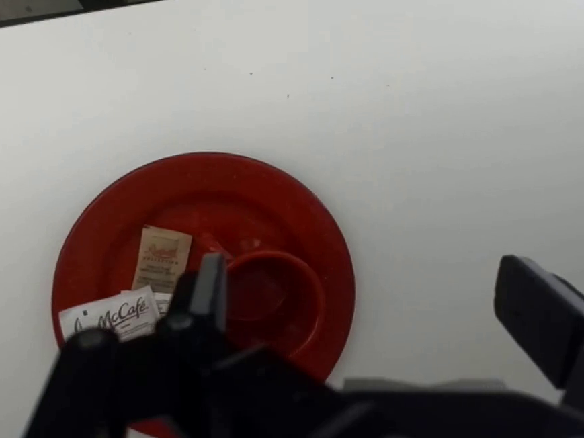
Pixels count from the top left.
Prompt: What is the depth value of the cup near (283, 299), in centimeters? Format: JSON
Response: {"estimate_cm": 45.2}

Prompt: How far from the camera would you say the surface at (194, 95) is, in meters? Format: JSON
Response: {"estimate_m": 0.415}

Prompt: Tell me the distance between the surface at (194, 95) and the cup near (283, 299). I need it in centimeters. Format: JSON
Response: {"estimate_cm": 19.7}

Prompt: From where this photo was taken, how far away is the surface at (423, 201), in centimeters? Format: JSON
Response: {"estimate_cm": 47.0}

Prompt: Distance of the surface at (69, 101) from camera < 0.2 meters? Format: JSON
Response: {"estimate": false}

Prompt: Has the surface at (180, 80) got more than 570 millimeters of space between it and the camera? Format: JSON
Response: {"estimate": false}

